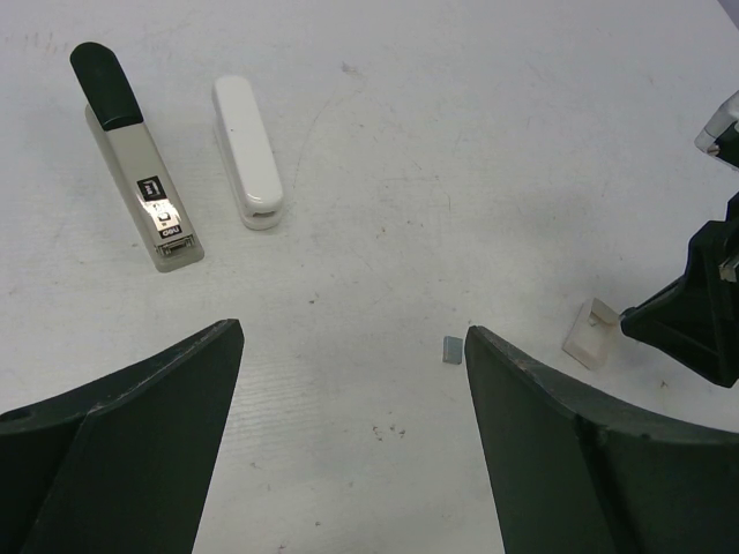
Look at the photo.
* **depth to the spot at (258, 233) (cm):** 33.1
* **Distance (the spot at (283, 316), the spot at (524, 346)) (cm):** 18.4
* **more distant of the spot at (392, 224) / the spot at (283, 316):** spot at (392, 224)
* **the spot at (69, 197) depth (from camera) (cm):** 30.7
